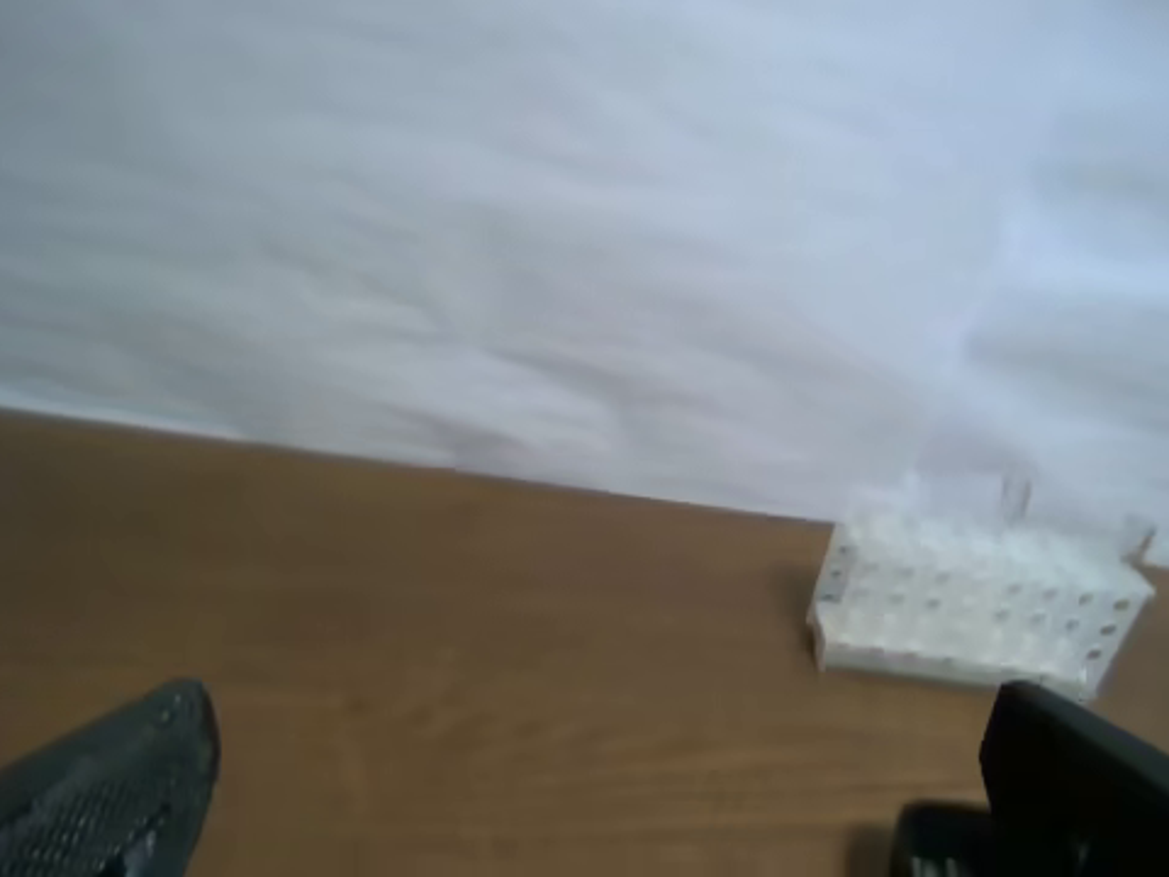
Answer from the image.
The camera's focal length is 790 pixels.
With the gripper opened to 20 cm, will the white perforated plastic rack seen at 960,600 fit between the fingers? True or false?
True
